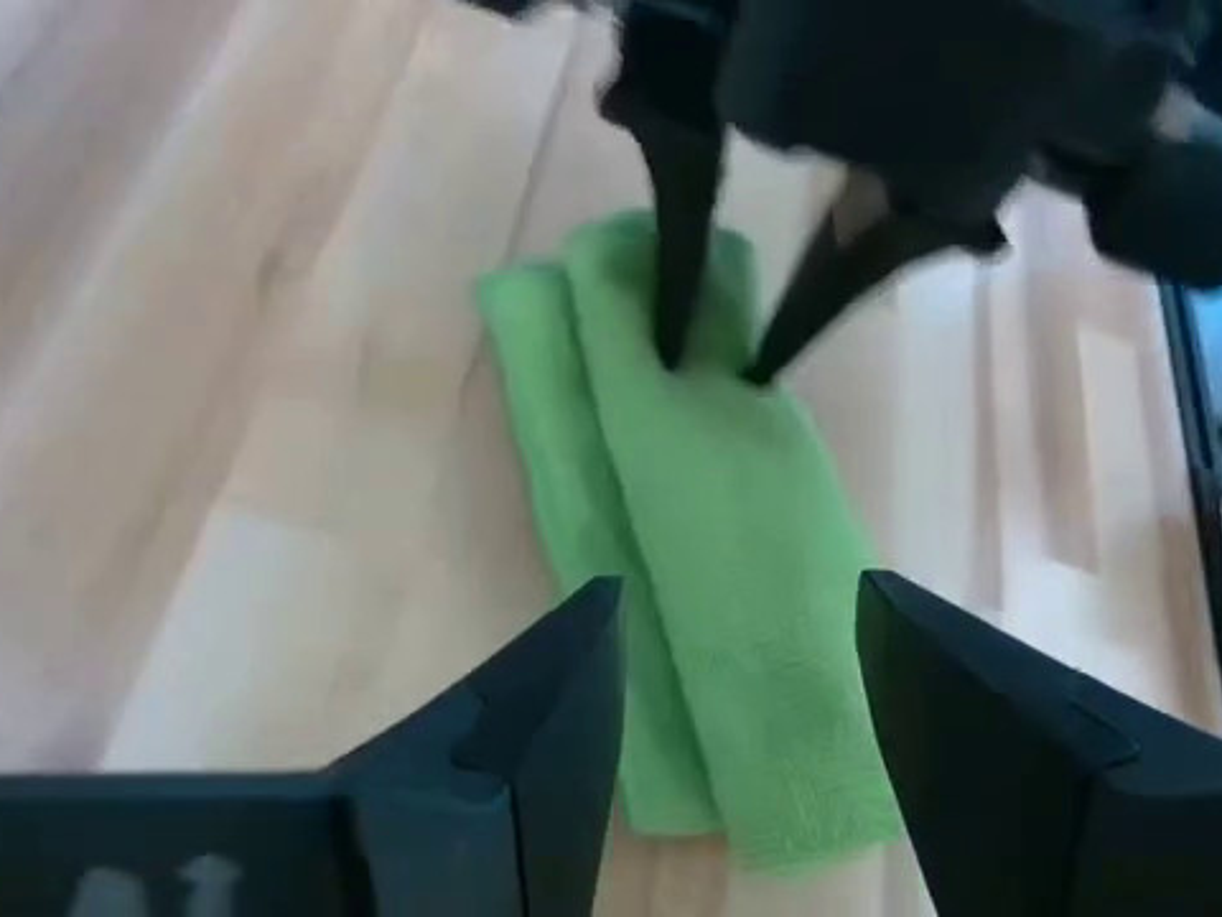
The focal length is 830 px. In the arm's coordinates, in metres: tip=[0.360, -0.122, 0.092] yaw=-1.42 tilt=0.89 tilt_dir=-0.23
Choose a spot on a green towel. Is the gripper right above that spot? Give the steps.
Green towel: pixel (686, 487)
Going straight down, the gripper lands at: (532, 720)
Offset right in the image ~ 0.032 m
Offset up in the image ~ 0.057 m
Image right, in the arm's axes = (cos(yaw), sin(yaw)) = (cos(-1.42), sin(-1.42)) = (0.150, -0.989)
Image up, in the arm's axes = (-sin(yaw), cos(yaw)) = (0.989, 0.150)
Move = offset right * image right + offset up * image up = 0.032 * (0.150, -0.989) + 0.057 * (0.989, 0.150) = (0.061, -0.023) m
Goal = tip + move = (0.360, -0.122) + (0.061, -0.023) = (0.421, -0.145) m
Distance to move = sqrt(0.061**2 + (-0.023)**2) = 0.065 m
Lined up (within 0.02 m)? 0.065 >= 0.02, so no
